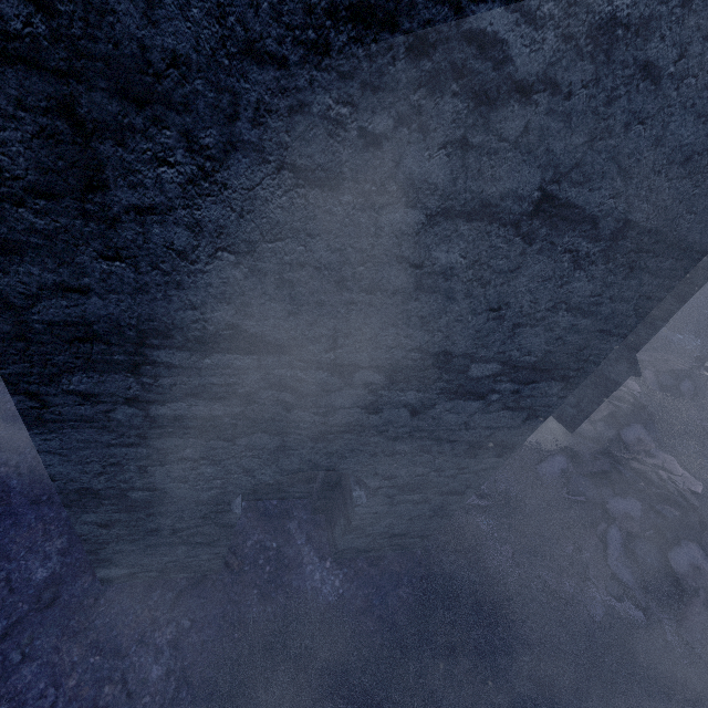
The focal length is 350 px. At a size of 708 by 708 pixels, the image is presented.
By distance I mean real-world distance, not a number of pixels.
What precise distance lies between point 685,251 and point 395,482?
2507mm

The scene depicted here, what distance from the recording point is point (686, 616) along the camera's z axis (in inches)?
178

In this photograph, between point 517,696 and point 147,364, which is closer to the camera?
point 147,364

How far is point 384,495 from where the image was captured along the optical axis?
3.23m

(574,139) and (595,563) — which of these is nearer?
(574,139)

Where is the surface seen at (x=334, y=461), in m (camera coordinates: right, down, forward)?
(-0.15, 0.81, 2.67)

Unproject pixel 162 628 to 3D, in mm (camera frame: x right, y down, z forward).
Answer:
(-1775, 2542, 3273)

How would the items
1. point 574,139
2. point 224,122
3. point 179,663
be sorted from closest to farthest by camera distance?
point 224,122 < point 574,139 < point 179,663

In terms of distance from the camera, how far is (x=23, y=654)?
291 centimetres

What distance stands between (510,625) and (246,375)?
4025 mm

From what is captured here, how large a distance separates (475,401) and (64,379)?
2375 mm

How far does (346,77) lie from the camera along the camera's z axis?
112 centimetres

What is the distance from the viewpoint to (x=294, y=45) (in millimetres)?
1043

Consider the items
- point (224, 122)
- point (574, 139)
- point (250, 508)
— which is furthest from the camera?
point (250, 508)

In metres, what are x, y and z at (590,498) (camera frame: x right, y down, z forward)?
(3.64, 2.22, 5.45)

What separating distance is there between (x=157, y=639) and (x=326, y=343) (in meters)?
3.39

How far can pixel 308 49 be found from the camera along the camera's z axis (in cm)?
105

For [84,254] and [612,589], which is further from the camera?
[612,589]

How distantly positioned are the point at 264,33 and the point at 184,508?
9.46 ft

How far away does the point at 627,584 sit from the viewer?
466cm

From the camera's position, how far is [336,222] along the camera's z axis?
143cm

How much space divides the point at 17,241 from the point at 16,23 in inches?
25.6

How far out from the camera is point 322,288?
1622 mm
